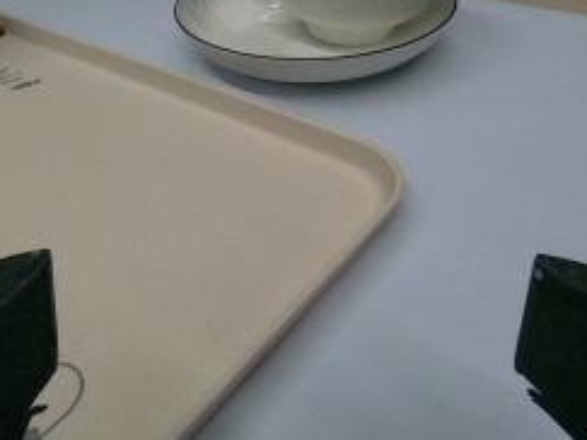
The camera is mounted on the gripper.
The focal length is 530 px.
Tell me if the tray at pixel (146, 184) is nearer to the camera than 200mm. Answer in JSON.
Answer:
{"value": false}
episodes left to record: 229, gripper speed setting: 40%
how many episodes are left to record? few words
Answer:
229 episodes left
From where this photo was taken, how far away is the spot at (445, 85) (millimetres)? Answer in JSON.
Answer:
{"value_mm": 312}
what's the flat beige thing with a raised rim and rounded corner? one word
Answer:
Tray
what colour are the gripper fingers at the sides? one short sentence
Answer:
The gripper fingers are very dark, close to black.
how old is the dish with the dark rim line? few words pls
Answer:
Can't tell from the photo
